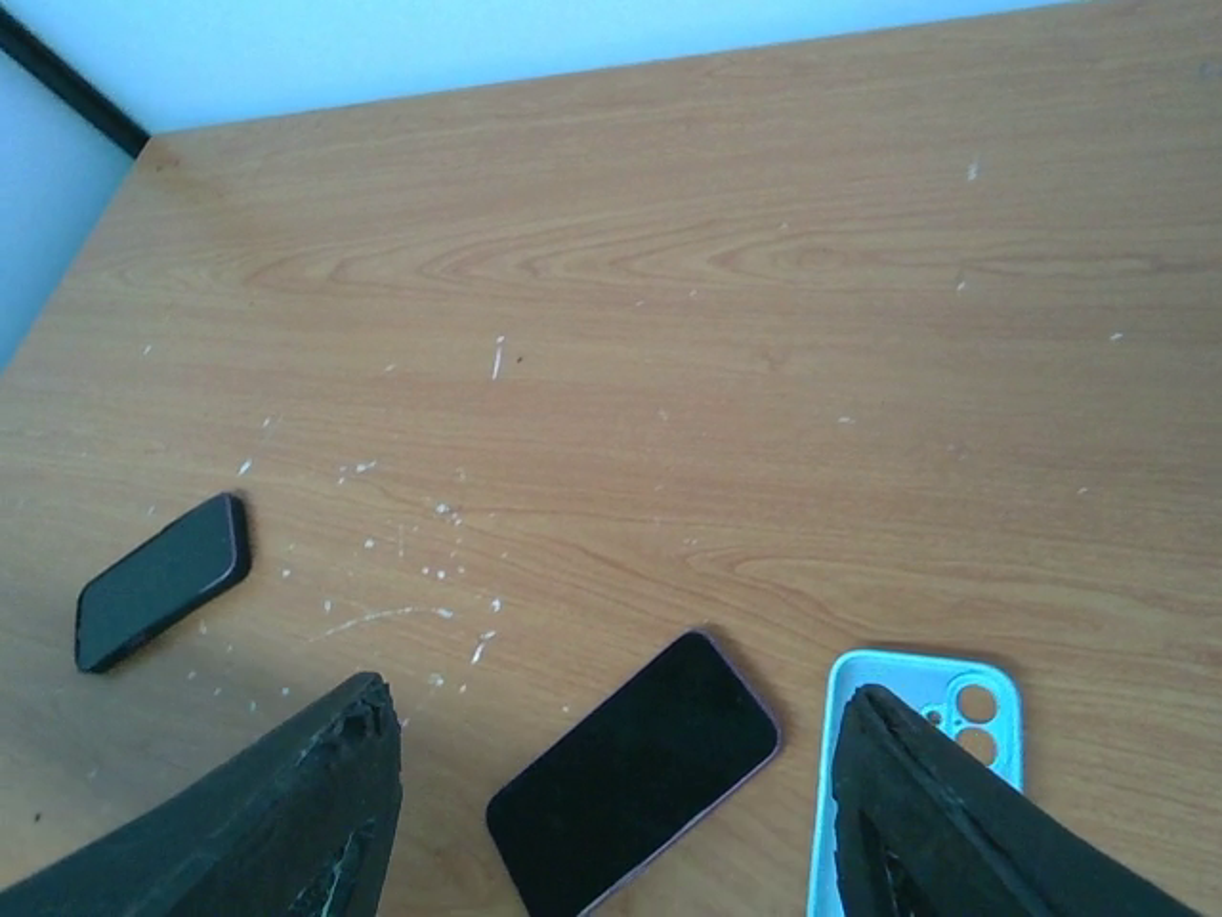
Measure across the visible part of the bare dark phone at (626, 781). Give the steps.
Actual size: about 14.5 cm
Edges: (512, 878), (744, 682)
Size in pixels = sqrt((744 - 512)^2 + (878 - 682)^2) = 304 px
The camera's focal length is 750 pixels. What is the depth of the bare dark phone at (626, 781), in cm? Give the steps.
Depth = focal length * actual size / size in pixels = 750 * 14.5 / 304 = 35.8 cm
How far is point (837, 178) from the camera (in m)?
0.46
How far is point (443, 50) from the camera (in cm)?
63.7
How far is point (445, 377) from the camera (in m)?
0.52
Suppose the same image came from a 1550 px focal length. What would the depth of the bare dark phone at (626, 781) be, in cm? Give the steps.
Depth = focal length * actual size / size in pixels = 1550 * 14.5 / 304 = 73.9 cm
